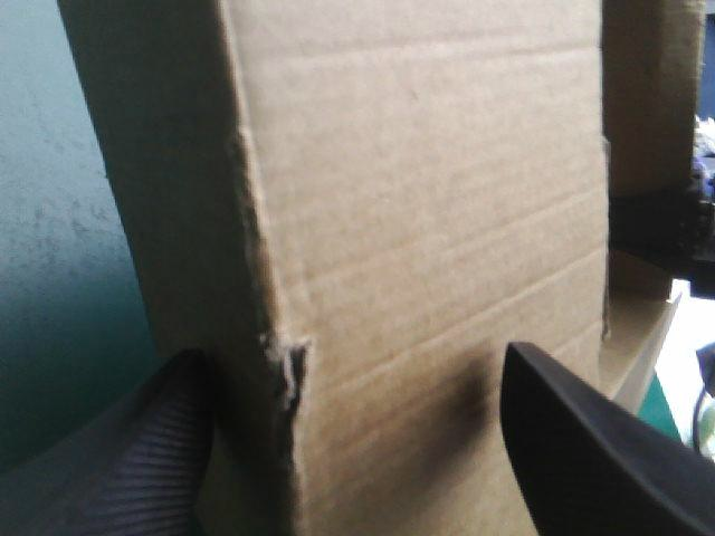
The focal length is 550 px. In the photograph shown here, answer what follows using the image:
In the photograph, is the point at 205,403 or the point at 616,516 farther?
the point at 205,403

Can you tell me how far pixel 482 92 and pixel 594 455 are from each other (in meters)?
0.074

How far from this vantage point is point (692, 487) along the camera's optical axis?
6.7 cm

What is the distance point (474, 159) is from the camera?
11.9cm

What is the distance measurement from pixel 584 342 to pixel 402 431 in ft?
0.249

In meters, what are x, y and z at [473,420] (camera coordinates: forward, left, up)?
(0.129, -0.028, -0.042)

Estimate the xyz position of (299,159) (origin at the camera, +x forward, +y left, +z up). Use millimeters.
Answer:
(90, 9, 13)

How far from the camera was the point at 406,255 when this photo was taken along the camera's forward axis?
0.109 metres

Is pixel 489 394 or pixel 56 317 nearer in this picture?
pixel 489 394

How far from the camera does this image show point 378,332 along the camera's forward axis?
0.106 meters

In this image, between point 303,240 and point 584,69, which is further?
point 584,69

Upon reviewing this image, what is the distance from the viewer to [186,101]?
9.2 centimetres

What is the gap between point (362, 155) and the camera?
0.324 ft

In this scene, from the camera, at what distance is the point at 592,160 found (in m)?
0.153

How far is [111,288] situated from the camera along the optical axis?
32.2 centimetres

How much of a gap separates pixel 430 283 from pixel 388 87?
40mm

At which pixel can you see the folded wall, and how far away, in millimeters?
[425,223], 111 millimeters

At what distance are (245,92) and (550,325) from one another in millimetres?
105
